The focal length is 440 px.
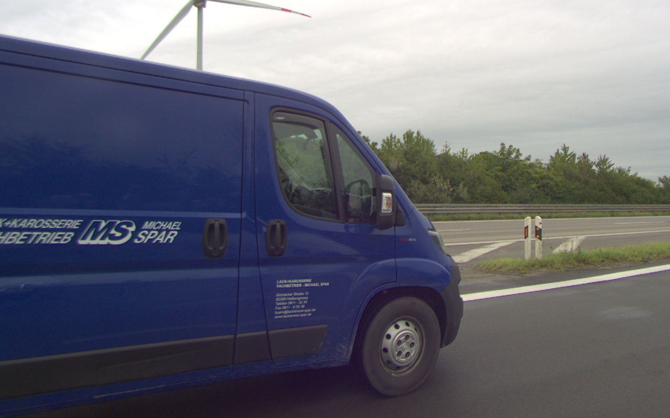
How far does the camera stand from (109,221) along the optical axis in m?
2.33

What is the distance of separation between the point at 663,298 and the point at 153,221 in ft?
23.3

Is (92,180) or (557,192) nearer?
(92,180)

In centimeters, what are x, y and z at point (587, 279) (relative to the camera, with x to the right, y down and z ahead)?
(457, 122, 781)

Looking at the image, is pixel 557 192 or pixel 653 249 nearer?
pixel 653 249

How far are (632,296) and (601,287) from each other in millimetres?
891

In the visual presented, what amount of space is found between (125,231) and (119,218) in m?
0.08

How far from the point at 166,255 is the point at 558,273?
7.46 m

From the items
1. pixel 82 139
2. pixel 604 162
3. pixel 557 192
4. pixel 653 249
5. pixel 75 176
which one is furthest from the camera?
pixel 604 162

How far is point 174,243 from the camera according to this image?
8.51 ft

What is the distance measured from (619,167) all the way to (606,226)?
33.3 metres

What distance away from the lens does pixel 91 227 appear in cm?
227

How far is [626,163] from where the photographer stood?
46.1 meters

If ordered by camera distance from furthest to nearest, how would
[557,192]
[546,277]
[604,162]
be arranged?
[604,162] > [557,192] > [546,277]

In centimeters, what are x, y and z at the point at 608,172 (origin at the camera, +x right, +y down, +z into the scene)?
(2893, -375, 4516)

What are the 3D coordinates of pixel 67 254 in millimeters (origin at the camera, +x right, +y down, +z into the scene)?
(-1338, 216, 2328)

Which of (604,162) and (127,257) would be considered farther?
(604,162)

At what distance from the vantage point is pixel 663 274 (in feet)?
26.7

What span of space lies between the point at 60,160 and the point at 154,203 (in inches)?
19.3

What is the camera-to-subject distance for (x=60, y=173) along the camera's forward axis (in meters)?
2.36

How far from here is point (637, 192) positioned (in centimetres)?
4182

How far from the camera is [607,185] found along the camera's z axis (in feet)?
137

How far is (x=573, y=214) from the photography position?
29.5 metres
